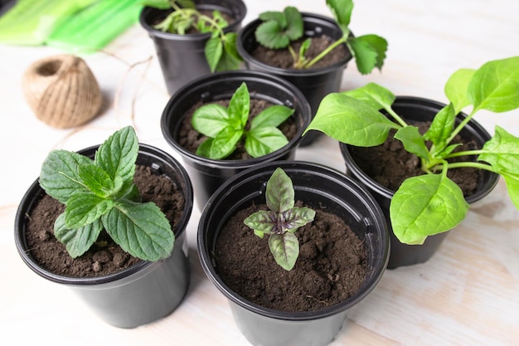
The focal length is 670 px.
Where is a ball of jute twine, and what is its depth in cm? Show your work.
Location: (61, 90)
Endpoints: (26, 70), (97, 112)
Span in pixels = sqrt((97 - 26)**2 + (112 - 70)**2) = 82 px
Physical span ~ 7.2 cm
Distance from the camera = focal length * physical span / span in pixels = 670 * 7.2 / 82 = 58.8 cm
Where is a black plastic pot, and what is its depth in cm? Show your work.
Location: (136, 280)
Endpoints: (20, 255), (187, 262)
Span in pixels = sqrt((187 - 20)**2 + (262 - 255)**2) = 167 px
Physical span ~ 11.2 cm
Distance from the camera = focal length * physical span / span in pixels = 670 * 11.2 / 167 = 44.9 cm
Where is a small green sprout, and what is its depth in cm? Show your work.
Location: (104, 199)
Endpoints: (51, 151), (166, 257)
Span in pixels = sqrt((166 - 51)**2 + (257 - 151)**2) = 156 px
Physical span ~ 9.8 cm
Distance from the camera = focal length * physical span / span in pixels = 670 * 9.8 / 156 = 42.1 cm
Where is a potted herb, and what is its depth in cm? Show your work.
Location: (111, 228)
Endpoints: (65, 150), (161, 316)
Span in pixels = sqrt((161 - 65)**2 + (316 - 150)**2) = 192 px
Physical span ~ 12.2 cm
Distance from the camera = focal length * physical span / span in pixels = 670 * 12.2 / 192 = 42.6 cm
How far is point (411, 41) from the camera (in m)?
0.706
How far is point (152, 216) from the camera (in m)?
0.418
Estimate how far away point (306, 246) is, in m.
0.445
